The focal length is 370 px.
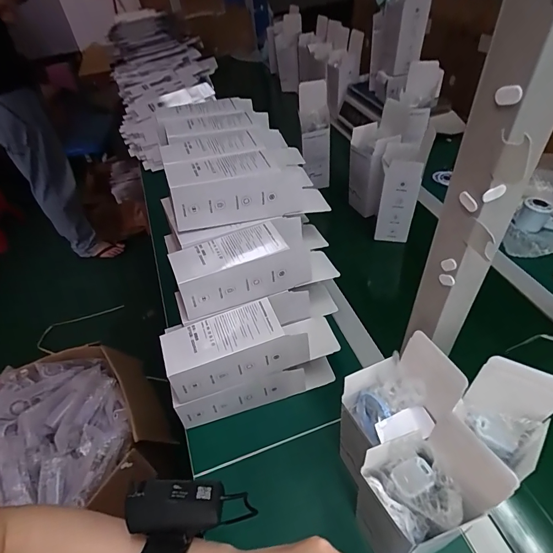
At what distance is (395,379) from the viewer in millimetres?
397

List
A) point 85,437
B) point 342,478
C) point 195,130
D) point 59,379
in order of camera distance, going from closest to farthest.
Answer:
point 342,478 → point 195,130 → point 85,437 → point 59,379

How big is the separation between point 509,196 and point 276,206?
0.344 meters

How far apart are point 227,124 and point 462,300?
1.658 feet

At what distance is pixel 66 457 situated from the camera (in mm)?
902

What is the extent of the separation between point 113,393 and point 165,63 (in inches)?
47.52

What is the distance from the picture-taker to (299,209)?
0.582 metres

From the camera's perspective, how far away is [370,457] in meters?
0.353

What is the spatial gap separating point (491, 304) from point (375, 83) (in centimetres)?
69.2

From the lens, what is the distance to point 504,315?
0.722 m

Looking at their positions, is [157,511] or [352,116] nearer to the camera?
[157,511]

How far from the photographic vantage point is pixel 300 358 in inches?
21.32

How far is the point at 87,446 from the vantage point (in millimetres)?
920

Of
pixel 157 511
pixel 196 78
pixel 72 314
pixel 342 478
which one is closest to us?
pixel 157 511

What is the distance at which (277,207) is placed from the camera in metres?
0.569

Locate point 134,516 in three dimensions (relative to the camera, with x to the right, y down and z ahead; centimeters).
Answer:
(-10.7, 18.0, 28.0)

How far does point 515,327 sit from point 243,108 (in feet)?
2.179

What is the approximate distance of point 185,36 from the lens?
156.9 centimetres

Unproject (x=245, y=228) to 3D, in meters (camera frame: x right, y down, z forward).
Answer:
(-0.047, -0.073, 0.560)

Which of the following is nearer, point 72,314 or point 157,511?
point 157,511

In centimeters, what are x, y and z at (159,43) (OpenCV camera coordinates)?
(-45.9, -91.3, 146.1)

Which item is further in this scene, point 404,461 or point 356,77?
point 356,77

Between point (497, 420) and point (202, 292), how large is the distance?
1.211ft
